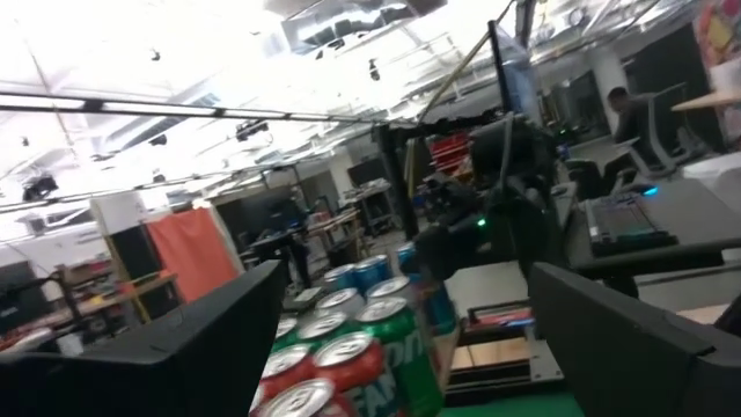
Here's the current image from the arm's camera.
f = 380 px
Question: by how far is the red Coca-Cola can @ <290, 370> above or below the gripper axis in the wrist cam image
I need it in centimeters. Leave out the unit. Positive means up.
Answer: -18.3

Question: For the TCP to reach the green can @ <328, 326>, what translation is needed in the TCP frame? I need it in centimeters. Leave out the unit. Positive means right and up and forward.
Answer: [-5.9, -19.2, +23.3]

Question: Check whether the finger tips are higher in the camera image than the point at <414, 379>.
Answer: yes

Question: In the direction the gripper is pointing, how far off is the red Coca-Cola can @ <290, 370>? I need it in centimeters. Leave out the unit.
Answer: 15.9

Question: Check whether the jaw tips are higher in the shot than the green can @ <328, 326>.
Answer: yes

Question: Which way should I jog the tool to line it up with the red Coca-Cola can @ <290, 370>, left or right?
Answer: left

